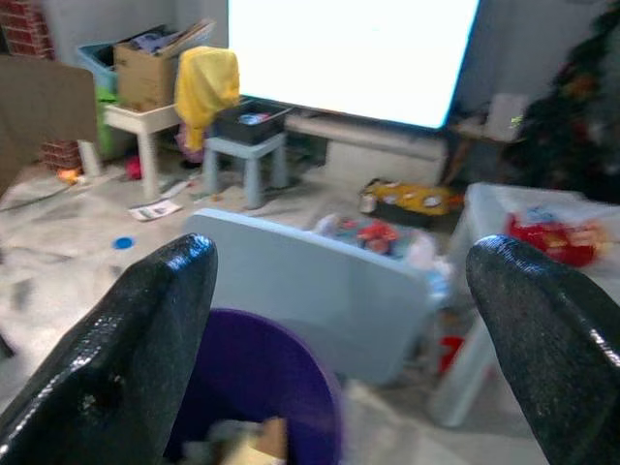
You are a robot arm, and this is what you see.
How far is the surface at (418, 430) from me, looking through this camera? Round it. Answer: 89 cm.
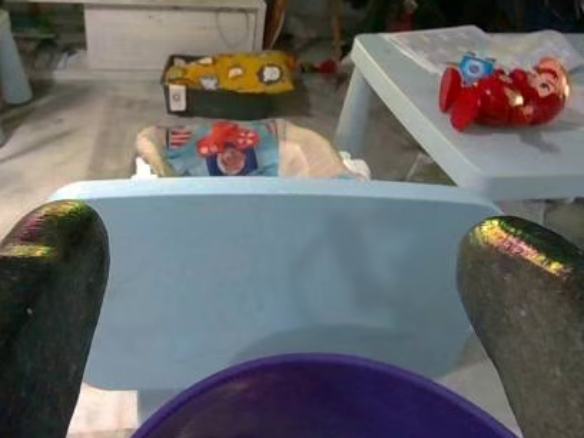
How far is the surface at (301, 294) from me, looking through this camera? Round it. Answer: 43 cm.
